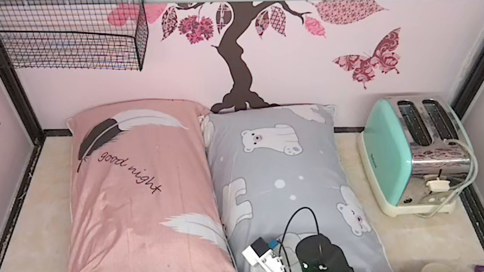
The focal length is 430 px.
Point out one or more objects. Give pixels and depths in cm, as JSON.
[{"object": "black wire basket", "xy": [58, 26], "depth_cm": 97.8}]
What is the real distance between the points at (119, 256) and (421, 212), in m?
0.707
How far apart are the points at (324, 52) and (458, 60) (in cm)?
37.0
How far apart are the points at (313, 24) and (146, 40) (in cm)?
40.1
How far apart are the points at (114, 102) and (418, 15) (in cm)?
80.7
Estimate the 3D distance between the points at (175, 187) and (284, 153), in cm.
25.1
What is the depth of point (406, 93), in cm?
121.0
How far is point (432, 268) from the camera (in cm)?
88.2
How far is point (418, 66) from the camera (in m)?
1.156
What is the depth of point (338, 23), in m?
1.048
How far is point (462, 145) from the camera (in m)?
0.946
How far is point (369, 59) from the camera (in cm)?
113.8
